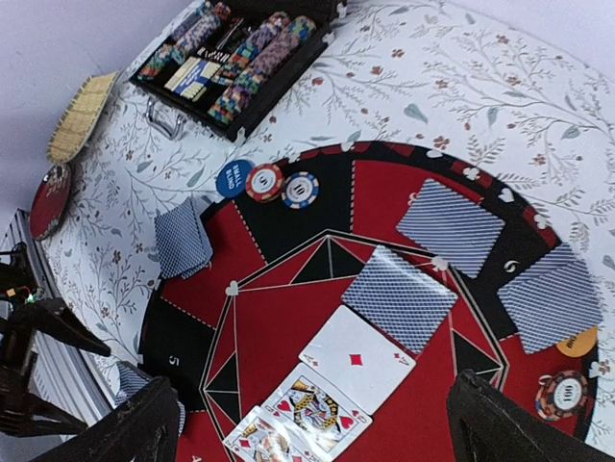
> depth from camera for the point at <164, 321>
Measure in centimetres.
Roughly 33.9 cm.
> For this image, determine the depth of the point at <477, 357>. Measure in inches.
Somewhere near 9.4 in.
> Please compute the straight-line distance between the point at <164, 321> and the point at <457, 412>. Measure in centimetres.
Somewhere around 33.1 cm.
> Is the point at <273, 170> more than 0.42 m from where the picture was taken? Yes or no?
no
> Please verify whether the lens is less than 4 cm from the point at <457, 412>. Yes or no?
no
